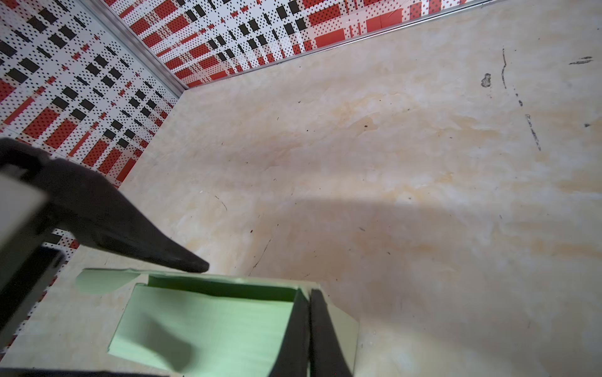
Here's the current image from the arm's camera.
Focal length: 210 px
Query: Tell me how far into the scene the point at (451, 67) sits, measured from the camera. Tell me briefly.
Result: Approximately 27.9 cm.
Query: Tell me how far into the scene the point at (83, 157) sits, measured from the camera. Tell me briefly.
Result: Approximately 52.1 cm.
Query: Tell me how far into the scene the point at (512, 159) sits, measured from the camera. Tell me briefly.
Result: Approximately 19.9 cm.
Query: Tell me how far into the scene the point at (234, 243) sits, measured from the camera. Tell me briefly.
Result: Approximately 29.1 cm.
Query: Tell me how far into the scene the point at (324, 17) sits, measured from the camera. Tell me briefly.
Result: Approximately 44.3 cm.
